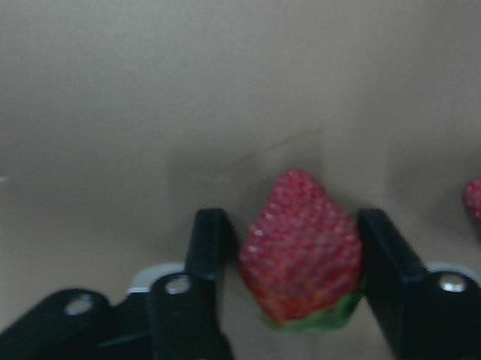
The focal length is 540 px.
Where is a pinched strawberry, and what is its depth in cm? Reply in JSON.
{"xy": [302, 245], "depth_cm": 12.5}
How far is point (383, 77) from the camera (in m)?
0.136
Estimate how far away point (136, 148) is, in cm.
14.4
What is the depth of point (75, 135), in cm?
14.3
